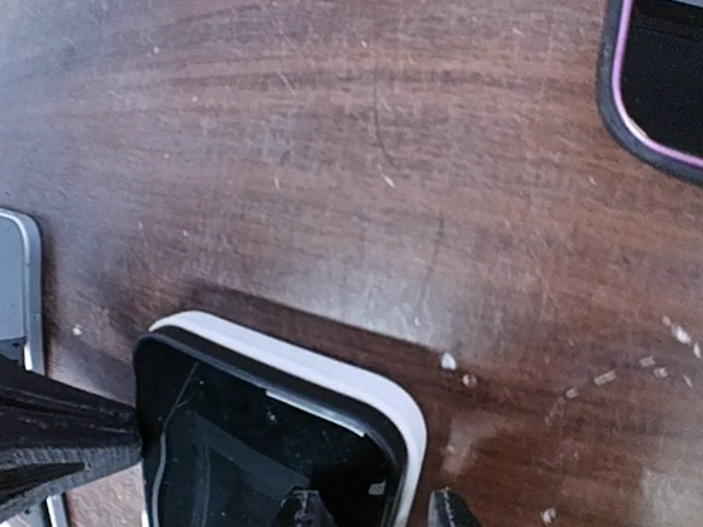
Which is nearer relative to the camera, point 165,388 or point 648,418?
point 648,418

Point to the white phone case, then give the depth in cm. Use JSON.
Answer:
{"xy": [288, 353], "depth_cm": 10.7}

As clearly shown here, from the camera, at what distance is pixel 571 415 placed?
89 mm

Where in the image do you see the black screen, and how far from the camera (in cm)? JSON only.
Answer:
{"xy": [251, 446], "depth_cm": 9.8}

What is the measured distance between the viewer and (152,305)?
0.128m

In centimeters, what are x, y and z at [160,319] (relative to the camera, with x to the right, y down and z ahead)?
(-4.8, 1.4, 11.5)

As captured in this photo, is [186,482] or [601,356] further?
[186,482]

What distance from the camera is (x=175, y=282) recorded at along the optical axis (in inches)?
4.85

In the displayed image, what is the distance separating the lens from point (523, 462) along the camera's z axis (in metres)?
0.094

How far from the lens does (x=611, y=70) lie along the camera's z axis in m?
0.069

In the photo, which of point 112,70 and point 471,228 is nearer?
point 471,228

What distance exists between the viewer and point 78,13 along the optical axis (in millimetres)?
131

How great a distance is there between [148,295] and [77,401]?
1.44 inches

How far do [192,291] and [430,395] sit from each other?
66mm

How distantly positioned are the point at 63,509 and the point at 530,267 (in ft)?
0.672

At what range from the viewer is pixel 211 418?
0.337 ft

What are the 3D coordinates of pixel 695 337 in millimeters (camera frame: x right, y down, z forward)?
(68, 15, 78)

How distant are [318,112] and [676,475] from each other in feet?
0.372

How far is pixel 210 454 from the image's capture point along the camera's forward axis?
0.105 metres
